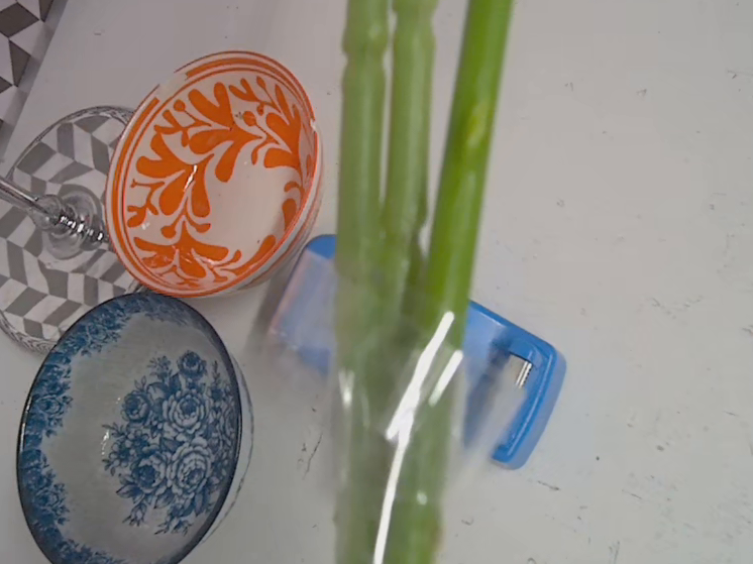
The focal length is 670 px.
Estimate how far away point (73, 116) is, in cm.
41.5
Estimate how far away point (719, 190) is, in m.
0.282
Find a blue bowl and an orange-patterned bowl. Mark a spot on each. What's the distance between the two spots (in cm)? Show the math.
Blue bowl: pixel (132, 454), depth ≈ 33.2 cm
Orange-patterned bowl: pixel (213, 177), depth ≈ 35.5 cm
Offset in the image plane ≈ 13.5 cm
Depth offset = 35.5 - 33.2 = 2.3 cm
Straight-line distance = √(offset in the image plane² + depth offset²) = √(13.5² + 2.3²) = 13.7 cm
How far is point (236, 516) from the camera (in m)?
0.326
